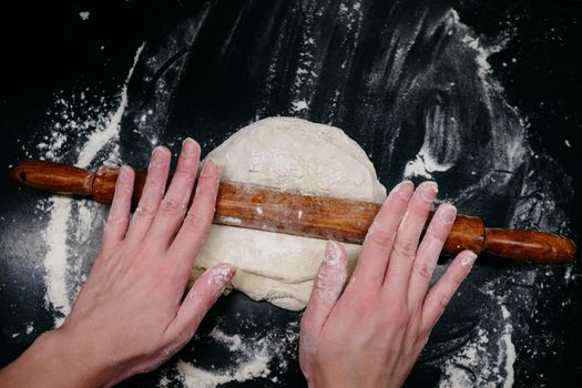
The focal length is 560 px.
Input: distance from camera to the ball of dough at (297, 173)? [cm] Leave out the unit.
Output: 43.6
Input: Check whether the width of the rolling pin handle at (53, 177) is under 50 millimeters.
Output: Yes.
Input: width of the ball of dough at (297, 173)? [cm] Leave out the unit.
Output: 13.8
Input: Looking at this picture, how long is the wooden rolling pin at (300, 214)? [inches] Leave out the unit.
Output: 16.2
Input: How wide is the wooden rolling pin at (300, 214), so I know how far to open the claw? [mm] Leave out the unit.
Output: 27
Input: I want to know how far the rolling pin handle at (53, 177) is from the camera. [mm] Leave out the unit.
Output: 420
